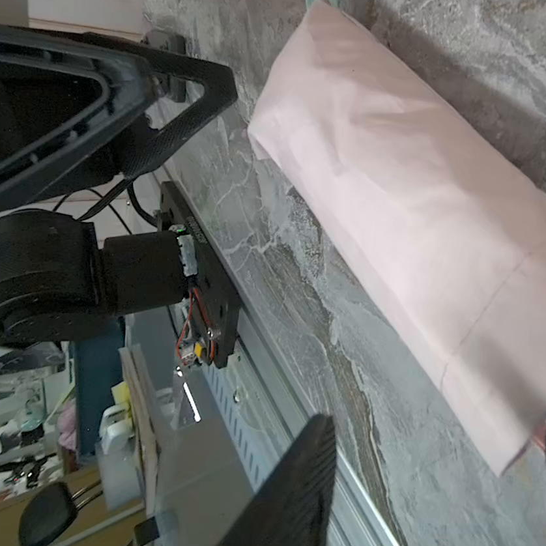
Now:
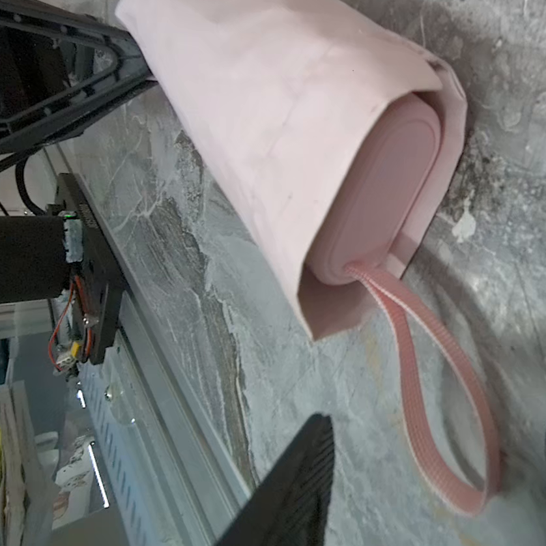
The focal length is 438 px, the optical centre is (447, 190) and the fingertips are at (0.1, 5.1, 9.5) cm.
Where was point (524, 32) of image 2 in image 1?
out of view
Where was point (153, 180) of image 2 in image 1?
[265, 221]
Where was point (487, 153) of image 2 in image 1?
out of view
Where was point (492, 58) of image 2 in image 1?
out of view
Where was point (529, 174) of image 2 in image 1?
out of view
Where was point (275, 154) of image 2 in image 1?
[471, 346]
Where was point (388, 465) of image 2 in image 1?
out of view
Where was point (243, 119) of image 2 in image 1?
[425, 290]
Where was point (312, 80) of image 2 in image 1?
[506, 289]
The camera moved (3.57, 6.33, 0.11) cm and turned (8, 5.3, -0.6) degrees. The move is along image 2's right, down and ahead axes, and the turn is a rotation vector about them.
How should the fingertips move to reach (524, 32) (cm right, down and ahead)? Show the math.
Same point in image 1: out of view, so can't triangulate
Depth ~ 11.0 cm
Right of the camera ~ 1.9 cm
Down from the camera ~ -3.7 cm
Offset = (right, down, depth) - fingertips = (1.9, -3.7, 11.0) - (0.1, 5.1, 9.5) = (1.8, -8.8, 1.5) cm
Would closing now pinch that exact spot? no
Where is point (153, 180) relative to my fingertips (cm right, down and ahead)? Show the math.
Same point in image 1: (265, 221)
Lens distortion: small
With the camera's turn undone = (265, 221) rotated by (-8, -5.3, 0.6) degrees = (210, 284)
Disparity in y = 284 - 180 = 104 px
Pixels from centre = 284 - 190 = 94 px
Depth = (focal length * move down - pixels from centre * move ahead) / disparity = (438 * 6.33 - 94 * 0.11) / 104 = (2772.54 - 10.34) / 104 = 2762.2 / 104 = 26.6 cm
Right of the camera = (x - centre x) * depth / focal length = (153 - 447) * 26.6 / 438 = -17.9 cm
Down from the camera = (y - centre y) * depth / focal length = (180 - 190) * 26.6 / 438 = -0.6 cm
Offset = (right, down, depth) - fingertips = (-17.9, -0.6, 26.6) - (0.1, 5.1, 9.5) = (-18.0, -5.7, 17.1) cm
Would closing now pinch that exact spot? no
